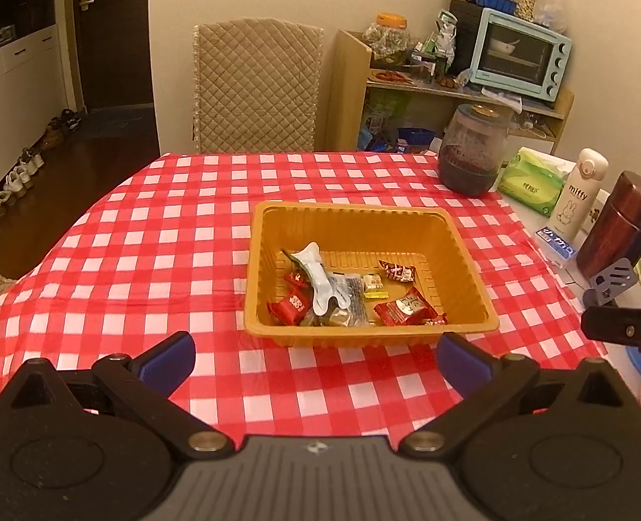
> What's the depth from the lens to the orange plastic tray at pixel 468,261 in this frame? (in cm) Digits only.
44.1
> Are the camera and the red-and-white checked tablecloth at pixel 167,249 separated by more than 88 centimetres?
Nope
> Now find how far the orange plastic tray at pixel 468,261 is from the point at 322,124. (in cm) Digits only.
118.9
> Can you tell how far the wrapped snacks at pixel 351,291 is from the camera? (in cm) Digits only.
44.0
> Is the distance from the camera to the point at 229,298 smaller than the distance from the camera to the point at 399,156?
Yep
